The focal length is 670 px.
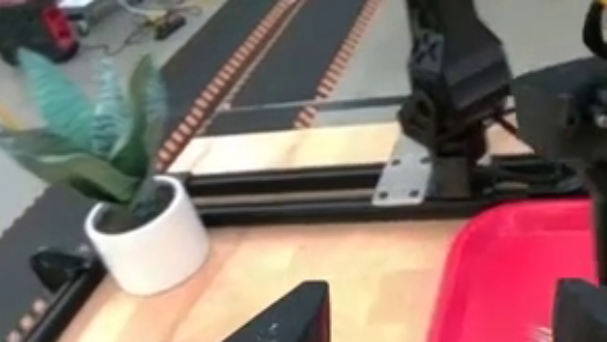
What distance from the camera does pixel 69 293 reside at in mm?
677

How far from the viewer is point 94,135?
23.55 inches

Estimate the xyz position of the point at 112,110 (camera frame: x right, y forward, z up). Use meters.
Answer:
(-0.161, 0.603, 0.051)

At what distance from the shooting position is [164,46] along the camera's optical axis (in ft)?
12.20

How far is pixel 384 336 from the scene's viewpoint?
1.728 feet

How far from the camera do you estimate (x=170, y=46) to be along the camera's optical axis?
365.9 cm

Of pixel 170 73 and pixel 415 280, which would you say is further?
pixel 170 73

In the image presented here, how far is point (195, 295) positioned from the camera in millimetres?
642

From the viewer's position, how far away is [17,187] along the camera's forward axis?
2.90 metres

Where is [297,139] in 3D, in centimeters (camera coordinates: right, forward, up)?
(-0.5, 80.9, 3.6)

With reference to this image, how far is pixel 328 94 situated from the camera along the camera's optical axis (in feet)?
8.92

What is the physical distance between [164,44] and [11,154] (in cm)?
325.8

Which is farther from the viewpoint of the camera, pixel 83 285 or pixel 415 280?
pixel 83 285

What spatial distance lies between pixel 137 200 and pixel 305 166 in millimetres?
182

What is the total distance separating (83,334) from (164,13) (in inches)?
141.25

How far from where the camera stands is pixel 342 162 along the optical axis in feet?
2.40

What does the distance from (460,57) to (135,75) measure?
27.5 cm

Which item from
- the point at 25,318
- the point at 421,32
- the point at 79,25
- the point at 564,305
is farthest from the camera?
the point at 79,25

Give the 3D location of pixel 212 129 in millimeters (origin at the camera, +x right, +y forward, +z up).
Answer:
(-354, 2765, 164)

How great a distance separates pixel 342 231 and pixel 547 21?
249.6cm

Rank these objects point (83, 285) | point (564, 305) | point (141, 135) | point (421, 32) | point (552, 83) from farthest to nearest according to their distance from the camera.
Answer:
point (83, 285), point (141, 135), point (421, 32), point (552, 83), point (564, 305)

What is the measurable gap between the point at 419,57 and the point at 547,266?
202 millimetres

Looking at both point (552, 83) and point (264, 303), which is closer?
point (552, 83)
